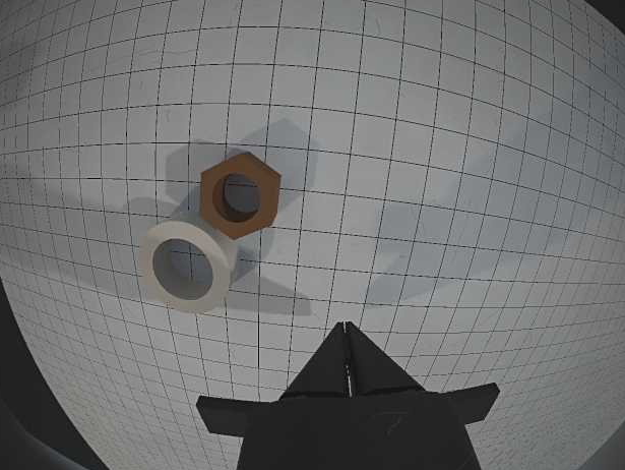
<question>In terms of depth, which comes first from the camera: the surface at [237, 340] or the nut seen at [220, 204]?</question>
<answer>nut seen at [220, 204]</answer>
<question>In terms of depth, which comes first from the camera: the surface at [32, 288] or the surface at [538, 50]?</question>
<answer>surface at [538, 50]</answer>
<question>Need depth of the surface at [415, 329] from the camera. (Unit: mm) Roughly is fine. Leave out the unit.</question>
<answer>156</answer>
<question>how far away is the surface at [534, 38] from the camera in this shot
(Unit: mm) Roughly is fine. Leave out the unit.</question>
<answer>99</answer>
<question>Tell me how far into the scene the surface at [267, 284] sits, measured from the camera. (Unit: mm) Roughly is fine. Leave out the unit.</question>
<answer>147</answer>
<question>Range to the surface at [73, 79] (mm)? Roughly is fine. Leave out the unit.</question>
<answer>108</answer>
